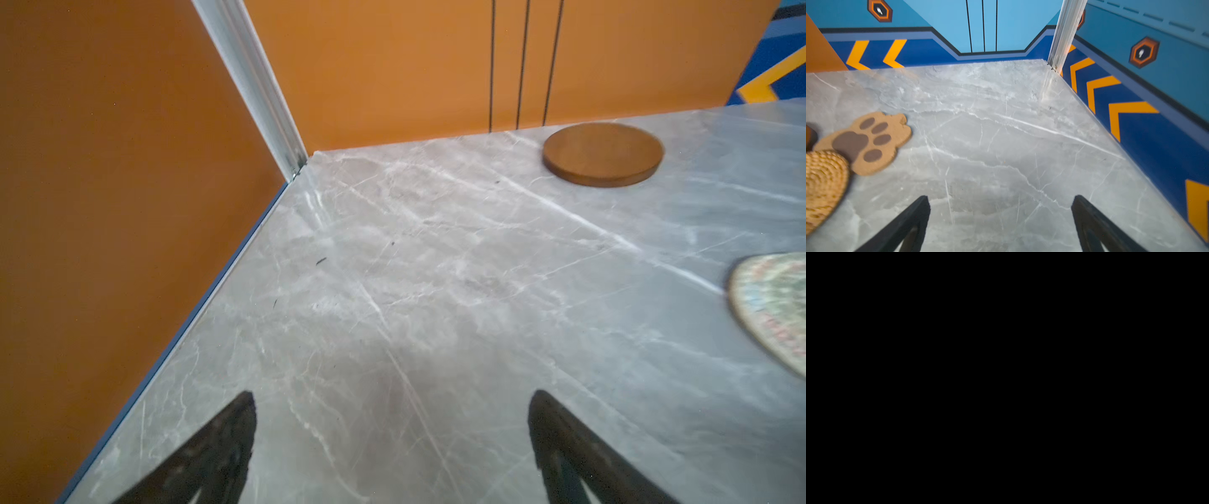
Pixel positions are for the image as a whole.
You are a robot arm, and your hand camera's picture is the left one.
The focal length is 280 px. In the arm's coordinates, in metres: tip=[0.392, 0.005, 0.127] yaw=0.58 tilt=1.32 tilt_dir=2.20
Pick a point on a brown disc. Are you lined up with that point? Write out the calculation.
Brown disc: pixel (602, 153)
Going straight down, the gripper lands at: (425, 482)
Error right in the picture ≈ 0.216 m
Error up in the picture ≈ 0.244 m
Picture right, in the arm's axes = (cos(yaw), sin(yaw)) = (cos(0.58), sin(0.58)) = (0.836, 0.548)
Picture up, in the arm's axes = (-sin(yaw), cos(yaw)) = (-0.548, 0.836)
Move = error right × picture right + error up × picture up = 0.216 × (0.836, 0.548) + 0.244 × (-0.548, 0.836) = (0.047, 0.322) m
Target = tip + move = (0.392, 0.005) + (0.047, 0.322) = (0.439, 0.327) m
Length of the move = √(0.047² + 0.322²) = 0.325 m
Lined up (within 0.02 m)? 0.325 ≥ 0.02, so no
